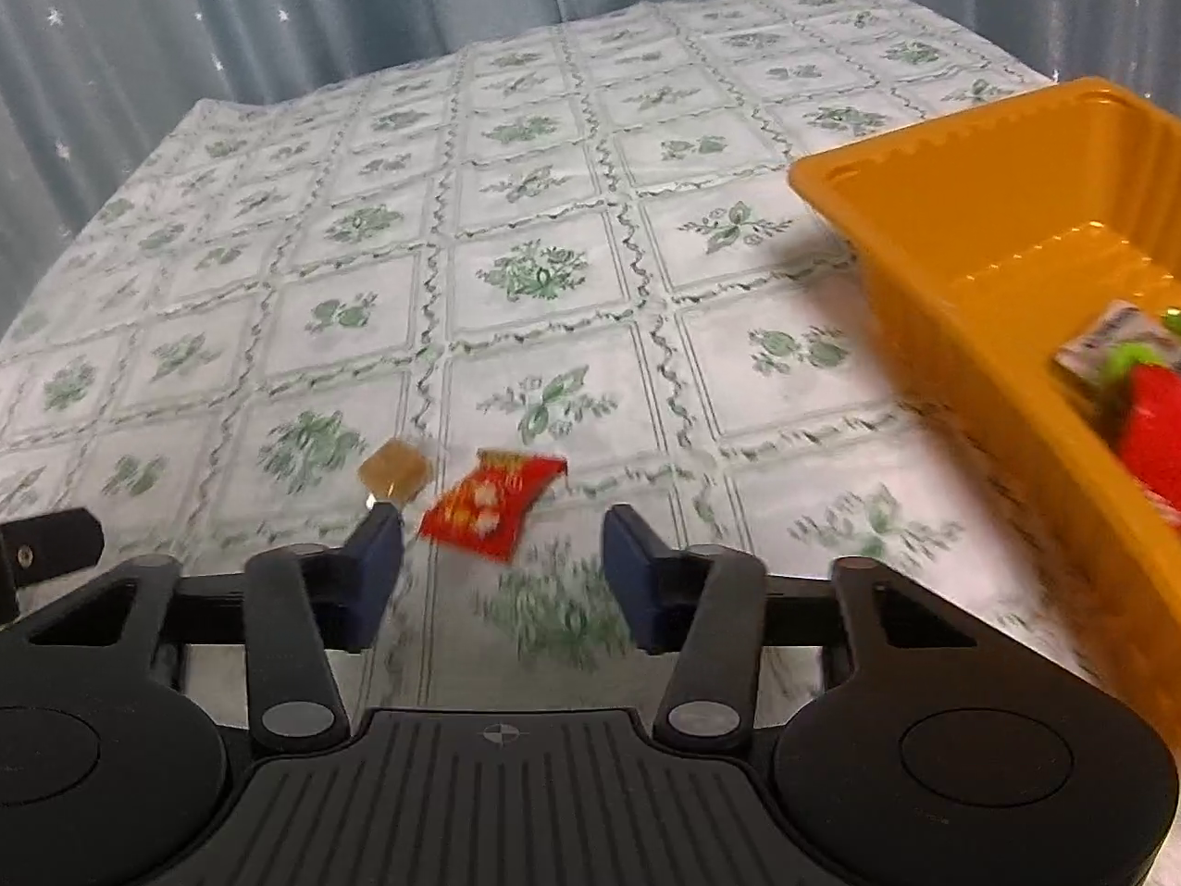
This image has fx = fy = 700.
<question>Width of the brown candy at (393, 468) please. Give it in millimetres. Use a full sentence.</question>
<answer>The width of the brown candy at (393, 468) is 25 mm.</answer>
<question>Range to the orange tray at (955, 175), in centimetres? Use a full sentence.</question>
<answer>Measured from the camera, the orange tray at (955, 175) is 23.2 cm away.</answer>
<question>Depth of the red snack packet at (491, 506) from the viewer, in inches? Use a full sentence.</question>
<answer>The depth of the red snack packet at (491, 506) is 8.9 in.</answer>
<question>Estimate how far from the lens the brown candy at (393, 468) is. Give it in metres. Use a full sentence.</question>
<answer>The estimated depth of the brown candy at (393, 468) from the camera is 0.253 m.</answer>
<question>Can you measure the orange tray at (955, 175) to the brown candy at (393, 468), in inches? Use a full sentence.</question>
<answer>The segment joining the orange tray at (955, 175) and the brown candy at (393, 468) has a length of 10.0 in.</answer>
